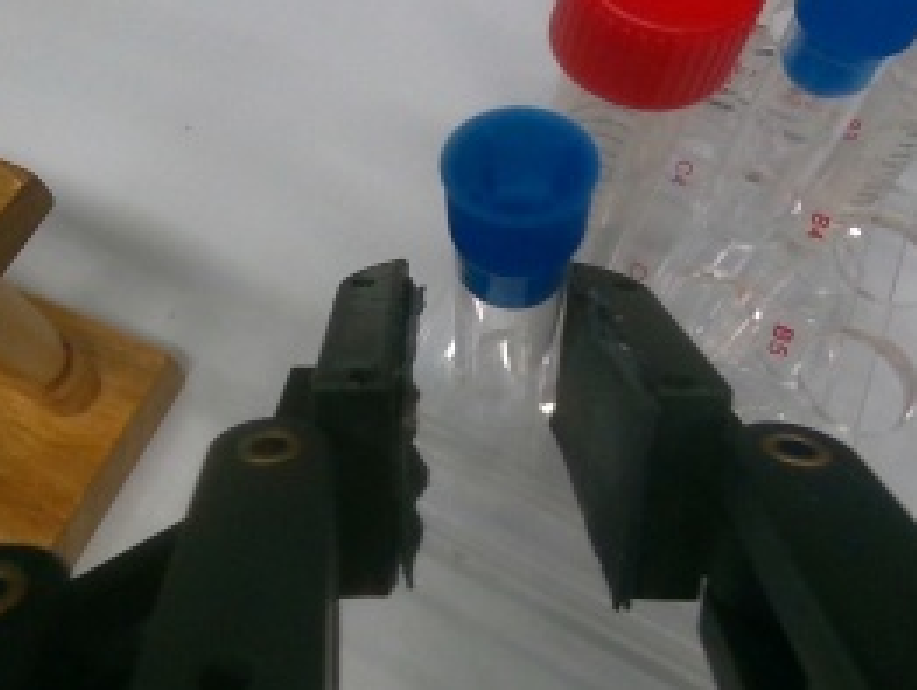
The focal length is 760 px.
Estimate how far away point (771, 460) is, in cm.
6.6
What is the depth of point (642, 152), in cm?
9.1
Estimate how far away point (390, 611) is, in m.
0.17
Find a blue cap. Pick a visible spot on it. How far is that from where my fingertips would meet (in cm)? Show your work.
Where the fingertips would meet: at (471, 344), depth ≈ 11.2 cm
Blue cap: at (519, 166), depth ≈ 6.9 cm
Forward = object depth - fingertip depth = 6.9 - 11.2 = -4.3 cm
Right of the fingertips ≈ 0.1 cm
Down from the fingertips ≈ -1.9 cm
Distance = √(forward² + right² + down²) = √((-4.3)² + 0.1² + (-1.9)²) = 4.7 cm
